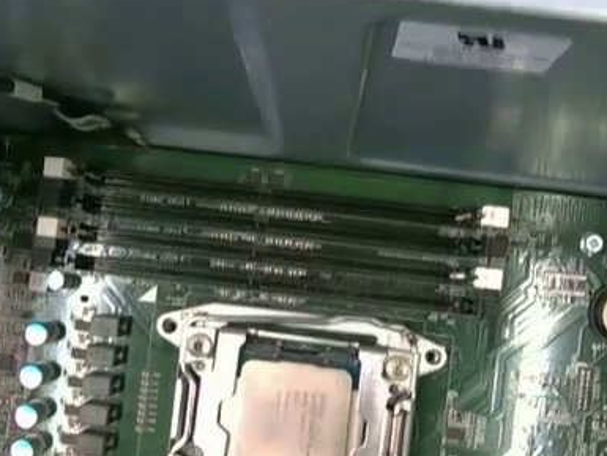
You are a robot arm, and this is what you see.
(1) Report the depth value at pixel 549,147.
Solution: 6.9 inches
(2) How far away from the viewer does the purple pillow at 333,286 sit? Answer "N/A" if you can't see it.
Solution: N/A
